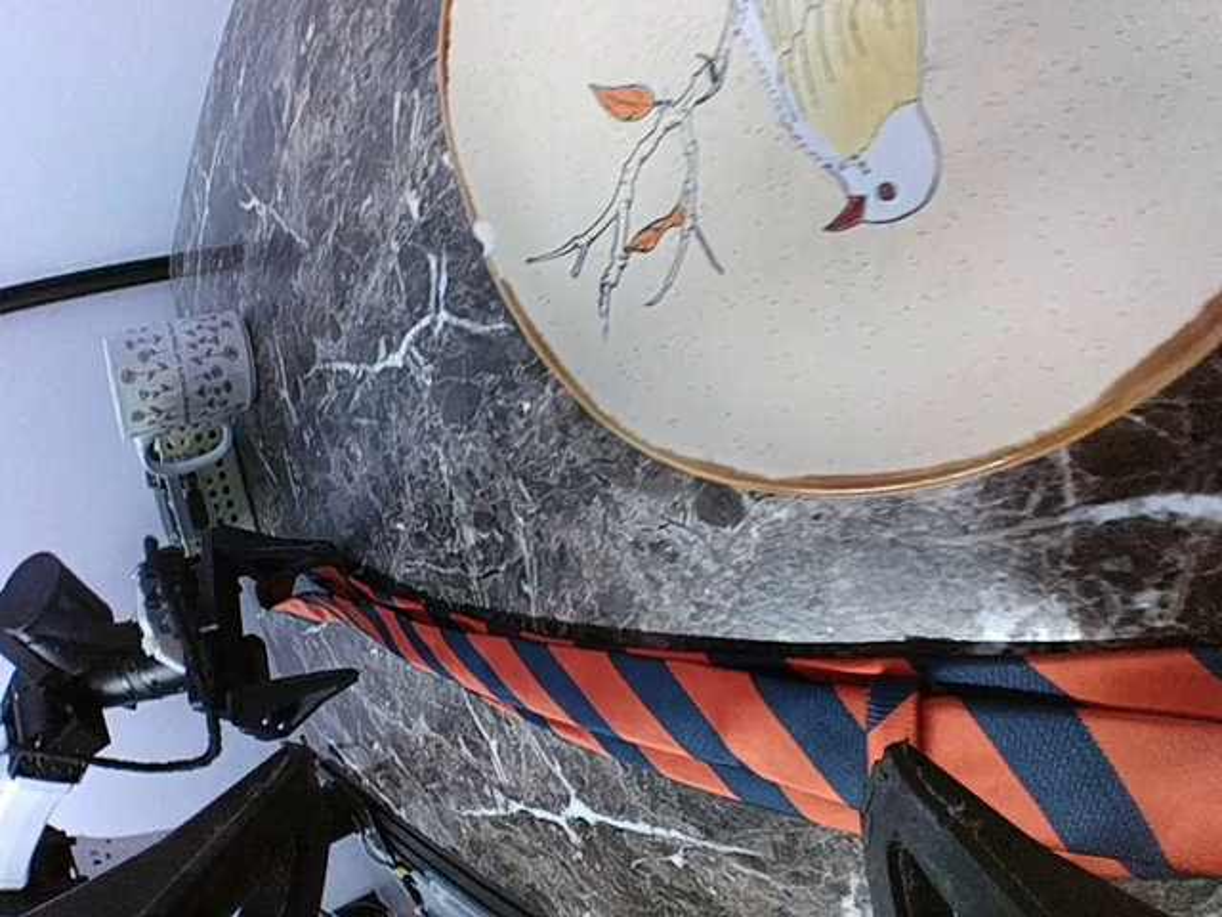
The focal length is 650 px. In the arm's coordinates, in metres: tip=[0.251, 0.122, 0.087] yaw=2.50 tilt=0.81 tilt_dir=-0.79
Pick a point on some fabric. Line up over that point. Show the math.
Fabric: pixel (1093, 749)
Spot straight below the gripper: (839, 600)
Offset right in the picture ≈ 0.070 m
Offset up in the picture ≈ -0.008 m
Picture right, in the arm's axes = (cos(yaw), sin(yaw)) = (cos(2.50), sin(2.50)) = (-0.801, 0.598)
Picture up, in the arm's axes = (-sin(yaw), cos(yaw)) = (-0.598, -0.801)
Move = offset right × picture right + offset up × picture up = 0.070 × (-0.801, 0.598) + (-0.008) × (-0.598, -0.801) = (-0.051, 0.048) m
Goal = tip + move = (0.251, 0.122) + (-0.051, 0.048) = (0.200, 0.170) m
Distance to move = √((-0.051)² + 0.048²) = 0.070 m
Lined up to begin with (within 0.02 m)? 0.070 ≥ 0.02, so no
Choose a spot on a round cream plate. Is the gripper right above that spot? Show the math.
Round cream plate: pixel (829, 247)
Spot straight below the gripper: (839, 600)
Offset right in the picture ≈ -0.006 m
Offset up in the picture ≈ 0.079 m
Picture right, in the arm's axes = (cos(yaw), sin(yaw)) = (cos(2.50), sin(2.50)) = (-0.801, 0.598)
Picture up, in the arm's axes = (-sin(yaw), cos(yaw)) = (-0.598, -0.801)
Move = offset right × picture right + offset up × picture up = -0.006 × (-0.801, 0.598) + 0.079 × (-0.598, -0.801) = (-0.042, -0.067) m
Goal = tip + move = (0.251, 0.122) + (-0.042, -0.067) = (0.209, 0.055) m
Distance to move = √((-0.042)² + (-0.067)²) = 0.079 m
Lined up (within 0.02 m)? 0.079 ≥ 0.02, so no
